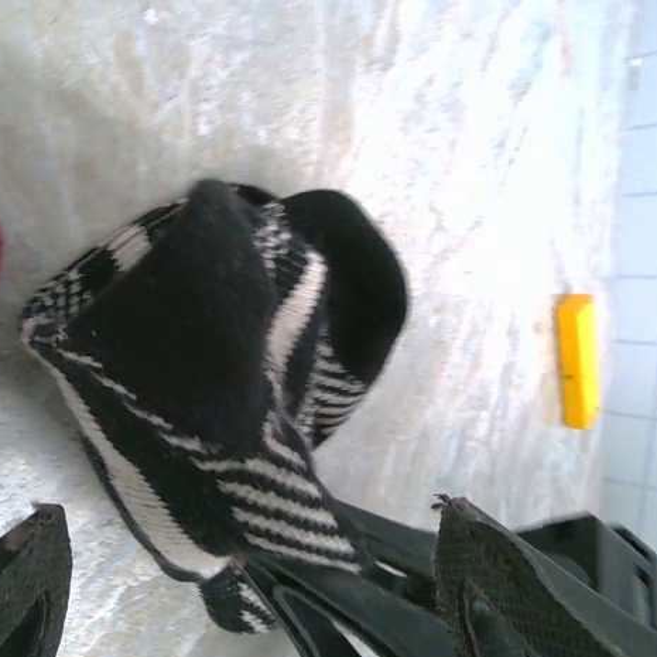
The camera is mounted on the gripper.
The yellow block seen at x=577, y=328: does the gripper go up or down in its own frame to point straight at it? down
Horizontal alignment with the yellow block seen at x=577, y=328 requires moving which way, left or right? right
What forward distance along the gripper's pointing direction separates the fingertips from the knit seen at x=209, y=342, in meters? 0.009
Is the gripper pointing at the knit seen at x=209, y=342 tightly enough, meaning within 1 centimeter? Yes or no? no
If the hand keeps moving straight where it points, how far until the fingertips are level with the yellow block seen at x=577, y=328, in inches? 10.1
